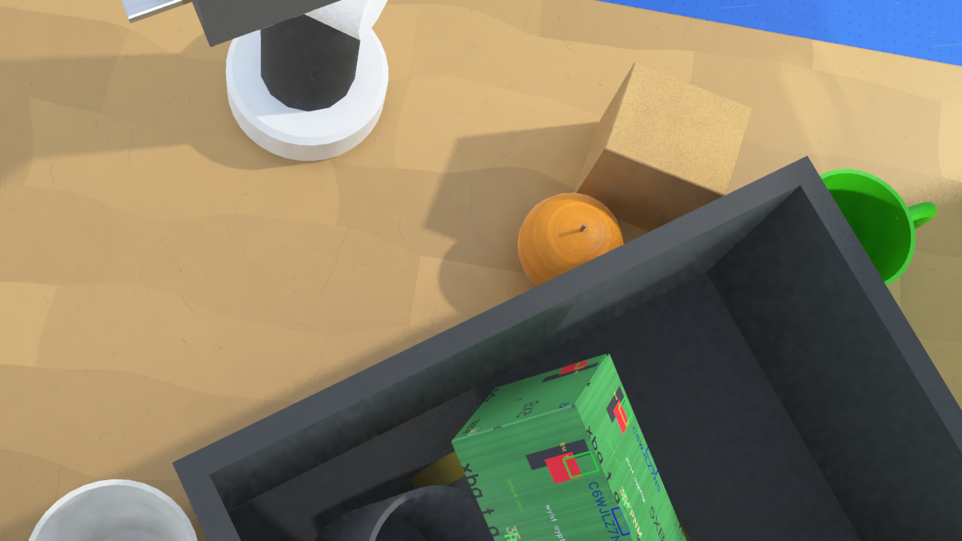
Operator: What's the camera depth reading for the box located at [662, 149]? Use cm.
Robot: 81.1
Operator: How much distance separates the camera from the point at [627, 300]? Use cm.
Robot: 82.5
Operator: Is the point at [298, 470] or is the point at [895, 287] the farther one from the camera?
Robot: point at [895, 287]
Operator: From the camera, how far is the point at [149, 218]? Use cm.
Robot: 84.6
Operator: What distance is the point at [334, 95] from the camera at? Use cm.
Robot: 83.5
